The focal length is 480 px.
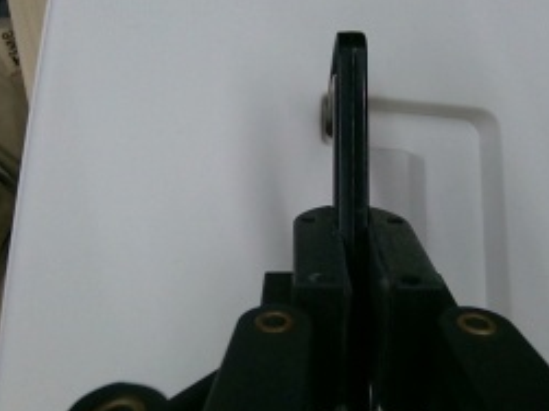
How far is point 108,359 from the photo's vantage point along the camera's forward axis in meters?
0.107

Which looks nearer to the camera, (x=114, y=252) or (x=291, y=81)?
(x=114, y=252)

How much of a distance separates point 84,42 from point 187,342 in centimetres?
8.6

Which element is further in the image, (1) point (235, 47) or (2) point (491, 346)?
(1) point (235, 47)

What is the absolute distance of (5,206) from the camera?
429mm

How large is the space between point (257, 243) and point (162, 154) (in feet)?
0.114

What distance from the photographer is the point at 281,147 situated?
0.428 ft

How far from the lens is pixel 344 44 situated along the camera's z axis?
3.83 inches

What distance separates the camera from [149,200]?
12.2cm

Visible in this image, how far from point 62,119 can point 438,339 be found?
0.106 m

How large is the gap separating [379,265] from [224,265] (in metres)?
0.049

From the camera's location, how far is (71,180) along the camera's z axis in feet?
0.395

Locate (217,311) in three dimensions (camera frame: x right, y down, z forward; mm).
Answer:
(-13, 25, 114)

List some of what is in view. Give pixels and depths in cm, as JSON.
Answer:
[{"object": "thin black handle", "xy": [351, 112], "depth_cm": 9.5}, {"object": "lid", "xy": [165, 167], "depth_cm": 12.6}]

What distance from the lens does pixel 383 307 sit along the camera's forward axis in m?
0.073

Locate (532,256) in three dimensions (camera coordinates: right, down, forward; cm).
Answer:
(7.0, 1.4, 12.5)

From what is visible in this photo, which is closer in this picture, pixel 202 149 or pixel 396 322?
pixel 396 322

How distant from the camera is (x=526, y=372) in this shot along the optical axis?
5.7 cm
